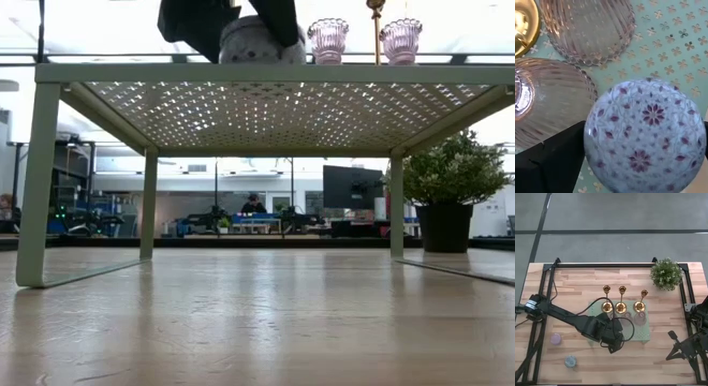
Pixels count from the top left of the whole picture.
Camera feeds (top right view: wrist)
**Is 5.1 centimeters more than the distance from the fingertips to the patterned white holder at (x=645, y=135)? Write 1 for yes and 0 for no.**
1

